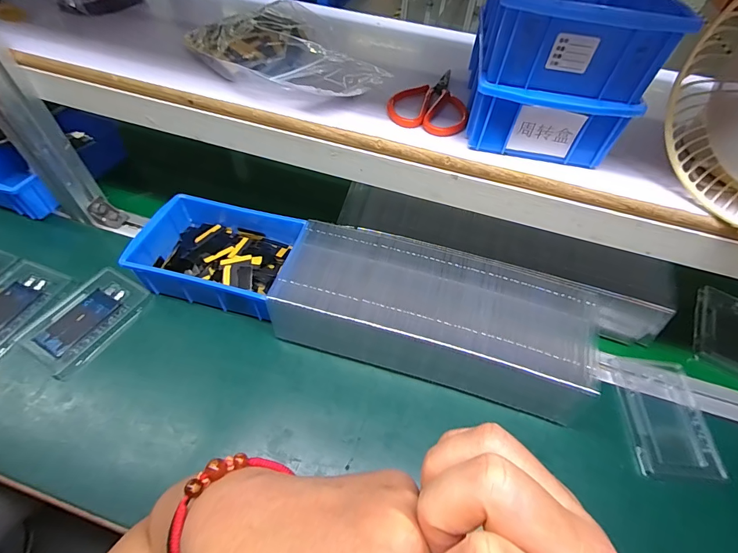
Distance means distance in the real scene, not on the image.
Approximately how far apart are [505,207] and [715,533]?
1.271 ft

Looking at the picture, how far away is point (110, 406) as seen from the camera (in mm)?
408

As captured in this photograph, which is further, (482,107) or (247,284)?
(247,284)

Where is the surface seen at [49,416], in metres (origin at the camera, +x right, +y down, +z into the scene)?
(-0.330, 0.145, 0.399)

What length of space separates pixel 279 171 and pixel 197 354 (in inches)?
22.93

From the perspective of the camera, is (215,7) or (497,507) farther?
(215,7)

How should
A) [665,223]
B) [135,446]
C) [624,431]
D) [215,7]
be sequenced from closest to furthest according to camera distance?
[665,223] < [135,446] < [624,431] < [215,7]

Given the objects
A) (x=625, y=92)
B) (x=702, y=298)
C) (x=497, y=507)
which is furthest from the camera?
(x=702, y=298)

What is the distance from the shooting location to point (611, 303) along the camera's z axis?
44.6 cm

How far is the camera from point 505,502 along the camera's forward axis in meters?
0.117

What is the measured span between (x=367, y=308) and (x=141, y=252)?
0.975 feet

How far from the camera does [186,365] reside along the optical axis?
44.4 centimetres

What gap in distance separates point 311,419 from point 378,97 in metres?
0.353

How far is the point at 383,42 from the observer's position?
0.473 meters

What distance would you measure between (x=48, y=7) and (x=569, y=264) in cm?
73.0

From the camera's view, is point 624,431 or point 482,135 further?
point 624,431

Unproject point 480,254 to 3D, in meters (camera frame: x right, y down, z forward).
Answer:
(0.136, -0.027, 0.458)

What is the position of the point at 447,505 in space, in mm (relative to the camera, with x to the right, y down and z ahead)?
(26, 74, 124)

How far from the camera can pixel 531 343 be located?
1.279 feet

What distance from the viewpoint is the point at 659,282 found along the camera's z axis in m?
0.448

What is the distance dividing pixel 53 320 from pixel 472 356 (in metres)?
0.488

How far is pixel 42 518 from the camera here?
84.8 cm

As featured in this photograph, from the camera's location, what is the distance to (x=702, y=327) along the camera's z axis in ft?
1.666
